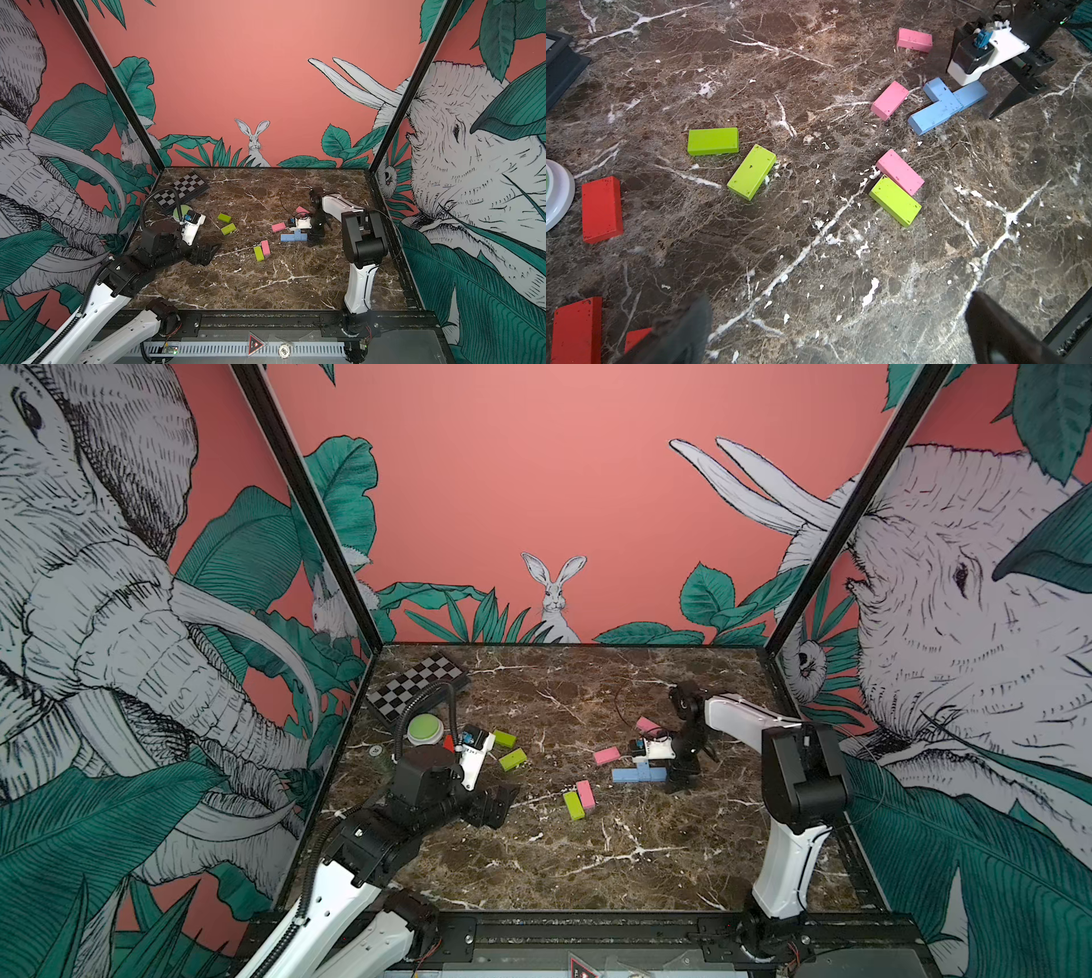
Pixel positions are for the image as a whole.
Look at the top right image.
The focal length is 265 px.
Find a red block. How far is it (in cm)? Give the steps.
Pixel: (601, 209)
Edge pixels: (599, 179), (603, 240)
Apparent size = sqrt((603 - 599)^2 + (240 - 179)^2) = 61 px
Physical size: about 6.3 cm
Distance from the camera = focal length * physical size / apparent size = 265 * 6.3 / 61 = 27.4 cm
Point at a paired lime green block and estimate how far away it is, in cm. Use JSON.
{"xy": [895, 200], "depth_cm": 33.0}
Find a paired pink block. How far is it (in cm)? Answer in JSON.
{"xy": [899, 171], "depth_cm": 34.9}
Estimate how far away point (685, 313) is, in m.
0.08
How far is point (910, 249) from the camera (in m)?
0.32
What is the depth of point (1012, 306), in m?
0.31
